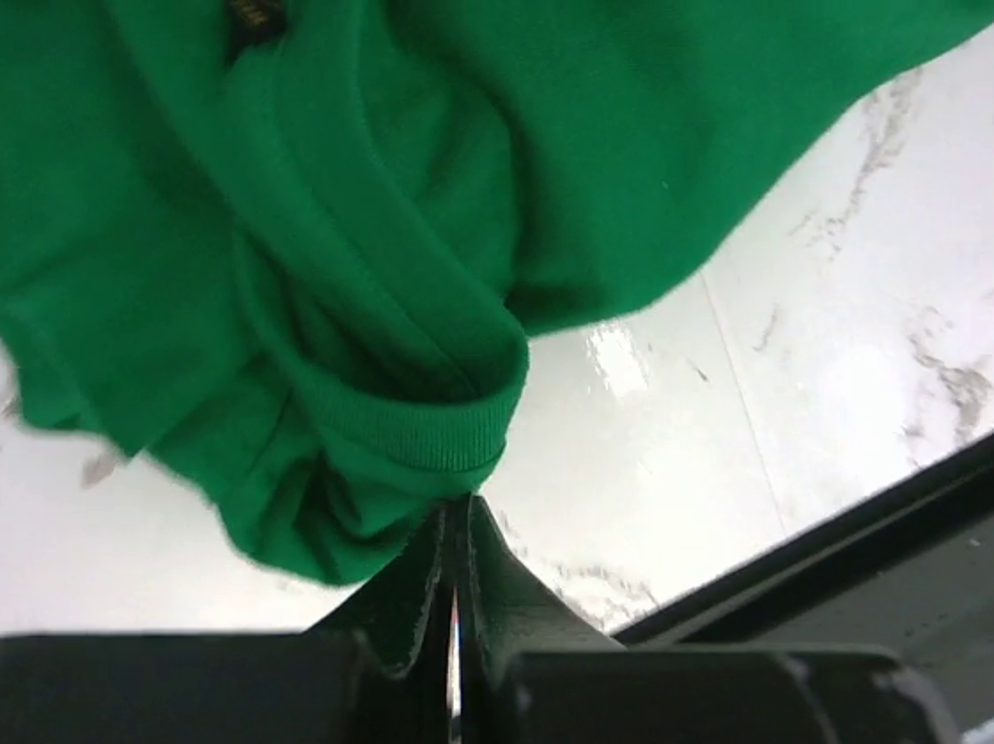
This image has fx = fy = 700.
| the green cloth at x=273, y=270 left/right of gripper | left |
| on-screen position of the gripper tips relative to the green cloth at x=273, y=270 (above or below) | below |
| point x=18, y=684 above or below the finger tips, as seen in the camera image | below |
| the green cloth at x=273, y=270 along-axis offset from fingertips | 0.035 m |
